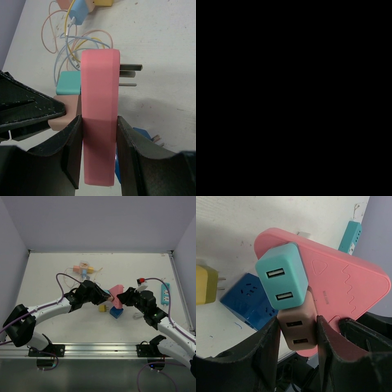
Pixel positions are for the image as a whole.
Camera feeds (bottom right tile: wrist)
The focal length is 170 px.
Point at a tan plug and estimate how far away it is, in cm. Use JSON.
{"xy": [297, 335], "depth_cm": 13.4}
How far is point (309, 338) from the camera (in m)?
0.135
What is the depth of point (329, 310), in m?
0.172
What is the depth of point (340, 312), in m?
0.174
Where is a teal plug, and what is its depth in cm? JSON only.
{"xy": [282, 277], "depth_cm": 11.5}
